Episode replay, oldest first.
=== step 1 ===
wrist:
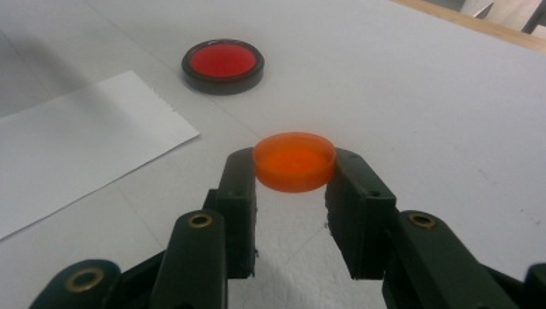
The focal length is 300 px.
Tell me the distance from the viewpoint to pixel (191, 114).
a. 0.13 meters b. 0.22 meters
b.
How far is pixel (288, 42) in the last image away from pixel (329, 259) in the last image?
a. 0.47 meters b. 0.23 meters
b.
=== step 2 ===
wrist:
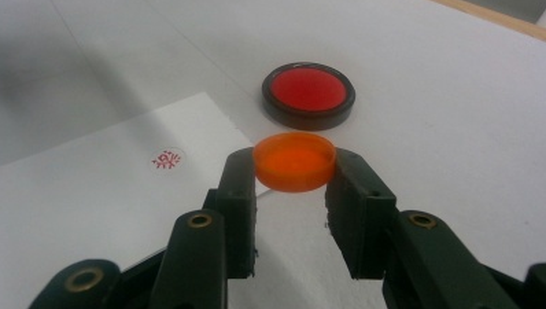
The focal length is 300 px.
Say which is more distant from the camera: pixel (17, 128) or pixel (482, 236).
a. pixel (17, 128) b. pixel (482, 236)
a.
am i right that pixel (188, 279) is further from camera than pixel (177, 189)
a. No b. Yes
a.
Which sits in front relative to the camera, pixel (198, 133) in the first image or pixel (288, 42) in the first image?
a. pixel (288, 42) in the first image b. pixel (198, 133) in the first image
b.
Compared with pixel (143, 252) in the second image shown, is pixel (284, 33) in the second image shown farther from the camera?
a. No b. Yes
b.
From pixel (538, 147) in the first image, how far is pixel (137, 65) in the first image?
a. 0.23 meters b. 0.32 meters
b.
